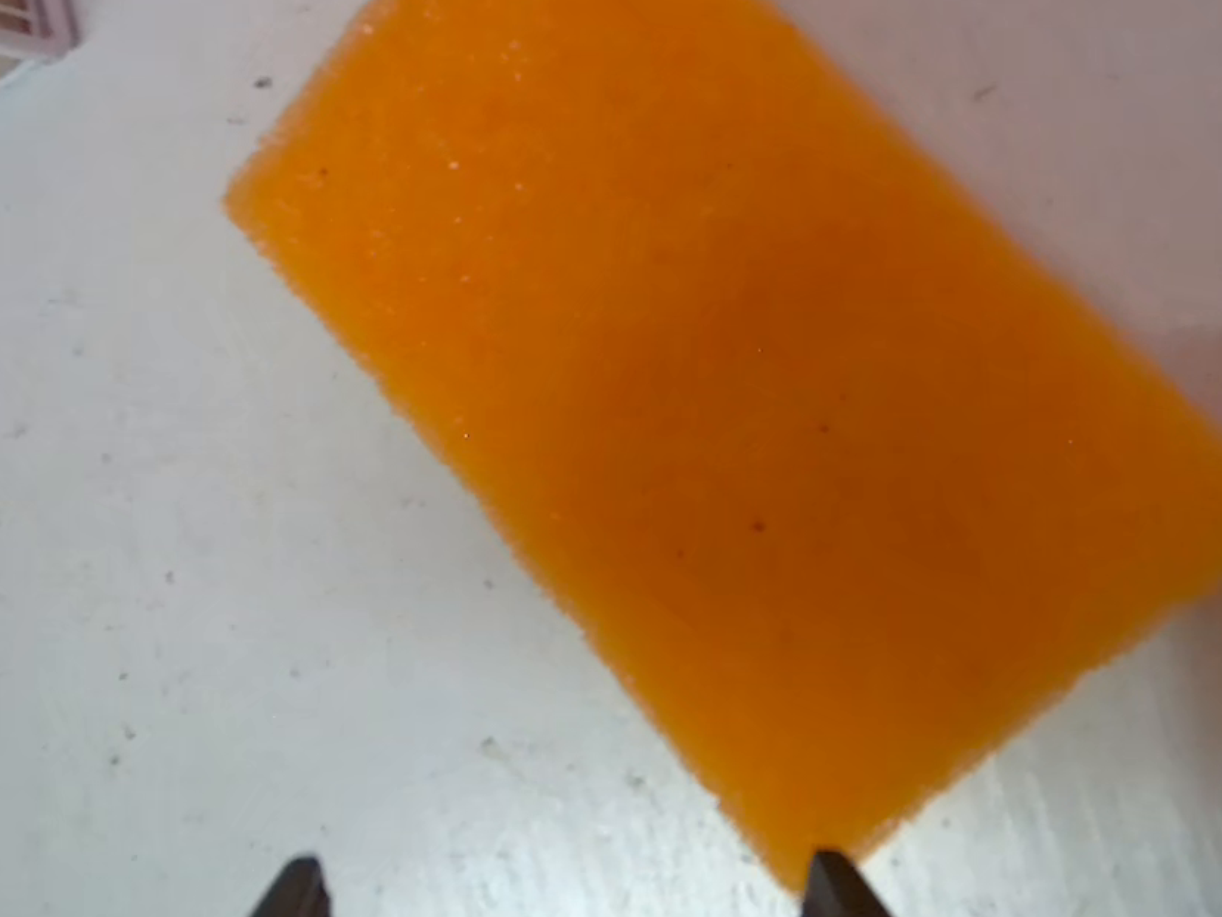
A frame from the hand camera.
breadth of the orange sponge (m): 0.068
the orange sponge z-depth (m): 0.118
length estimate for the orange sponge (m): 0.115
